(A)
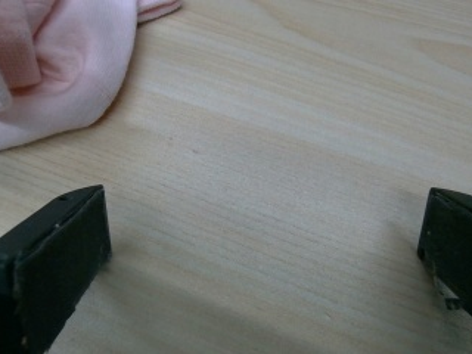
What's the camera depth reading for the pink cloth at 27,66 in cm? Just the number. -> 11.3
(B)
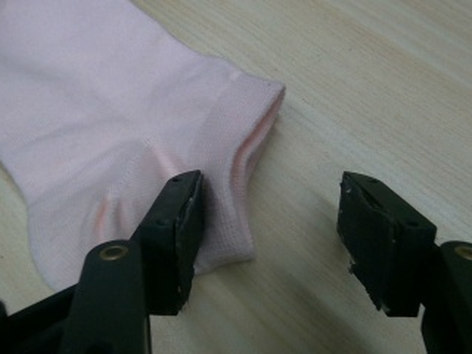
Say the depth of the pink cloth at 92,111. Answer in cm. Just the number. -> 11.6
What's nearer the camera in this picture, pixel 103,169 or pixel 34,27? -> pixel 103,169
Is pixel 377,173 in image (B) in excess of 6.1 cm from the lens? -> Yes.
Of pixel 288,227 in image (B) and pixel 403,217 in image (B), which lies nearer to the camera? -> pixel 403,217 in image (B)
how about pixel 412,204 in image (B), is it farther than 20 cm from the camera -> No.
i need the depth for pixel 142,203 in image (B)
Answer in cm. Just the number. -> 10.2
